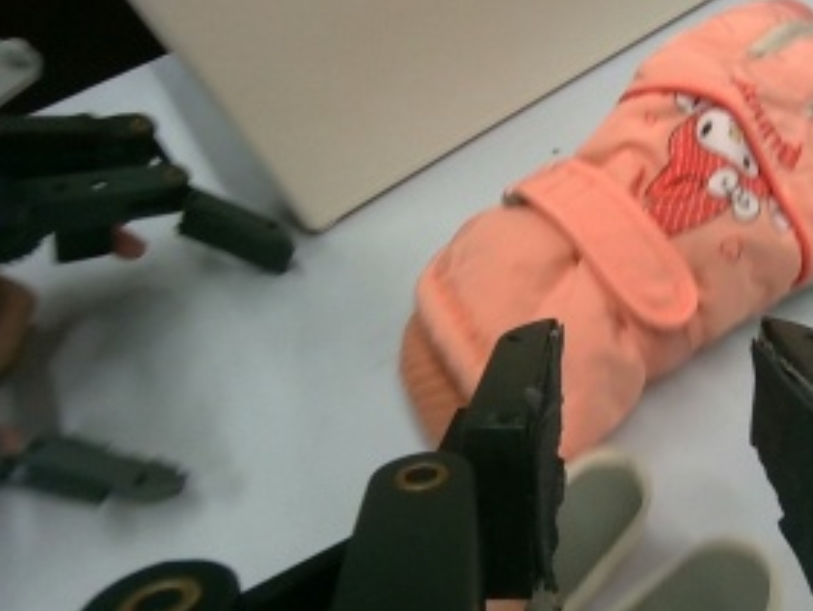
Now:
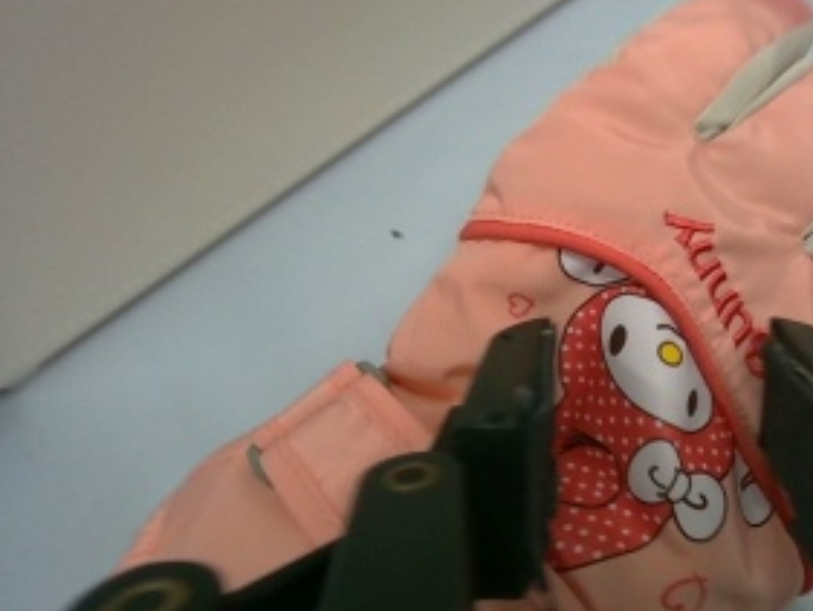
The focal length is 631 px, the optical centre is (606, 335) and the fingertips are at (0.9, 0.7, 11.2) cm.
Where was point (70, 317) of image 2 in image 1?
[362, 189]
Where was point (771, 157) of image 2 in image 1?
[787, 68]
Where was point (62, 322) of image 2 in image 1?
[357, 192]
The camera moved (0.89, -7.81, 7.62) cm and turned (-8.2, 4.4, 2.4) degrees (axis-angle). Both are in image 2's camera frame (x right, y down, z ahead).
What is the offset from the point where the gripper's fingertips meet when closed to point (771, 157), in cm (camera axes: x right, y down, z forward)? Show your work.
Same point in image 1: (787, 68)
Lens distortion: small
With the camera's turn undone = (787, 68) rotated by (8.2, -4.4, -2.4) degrees = (733, -47)
Disparity in y = -47 - 157 = -204 px
Pixels from centre = -47 - 335 = -382 px
Depth = (focal length * move down - pixels from centre * move ahead) / disparity = (631 * (-7.81) - (-382) * 7.62) / (-204) = (-4928.11 - (-2910.84)) / (-204) = -2017.27 / (-204) = 9.9 cm
Right of the camera = (x - centre x) * depth / focal length = (771 - 606) * 9.9 / 631 = 2.6 cm
Down from the camera = (y - centre y) * depth / focal length = (157 - 335) * 9.9 / 631 = -2.8 cm
Offset = (right, down, depth) - fingertips = (2.6, -2.8, 9.9) - (0.9, 0.7, 11.2) = (1.7, -3.5, -1.3) cm
Between the fingers? no
